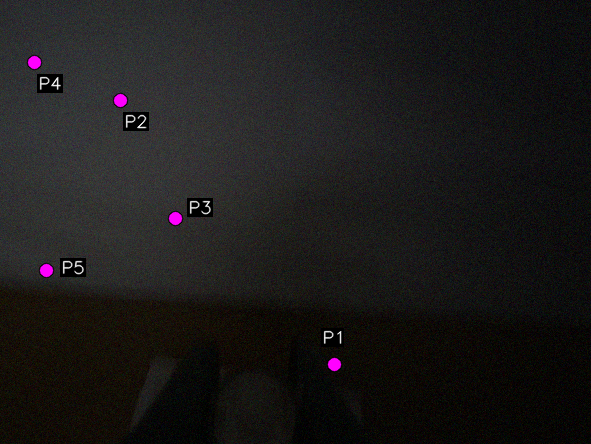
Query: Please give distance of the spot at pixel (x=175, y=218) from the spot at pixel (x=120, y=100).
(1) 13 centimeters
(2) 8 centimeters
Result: (1)
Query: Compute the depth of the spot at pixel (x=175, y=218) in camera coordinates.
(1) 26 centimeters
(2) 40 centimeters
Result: (2)
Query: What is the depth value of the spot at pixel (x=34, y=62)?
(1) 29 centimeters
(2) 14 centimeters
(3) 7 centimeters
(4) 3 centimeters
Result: (1)
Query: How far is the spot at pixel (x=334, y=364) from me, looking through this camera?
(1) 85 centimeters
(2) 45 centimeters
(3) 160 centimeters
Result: (2)
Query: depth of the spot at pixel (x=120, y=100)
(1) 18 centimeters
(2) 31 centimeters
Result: (2)
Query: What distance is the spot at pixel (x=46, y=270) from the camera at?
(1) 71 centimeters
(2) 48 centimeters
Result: (2)
